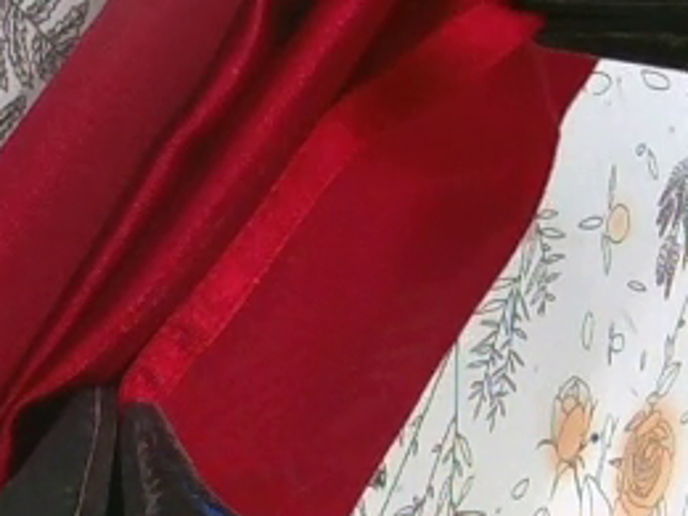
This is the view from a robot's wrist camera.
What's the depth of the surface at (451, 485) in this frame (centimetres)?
~21.9 cm

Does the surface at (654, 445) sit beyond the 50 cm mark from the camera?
no

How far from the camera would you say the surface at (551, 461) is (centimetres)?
~24.5 cm

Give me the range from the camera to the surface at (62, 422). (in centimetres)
~12.4 cm

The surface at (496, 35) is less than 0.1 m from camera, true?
no

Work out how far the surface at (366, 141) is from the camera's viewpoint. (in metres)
~0.168 m

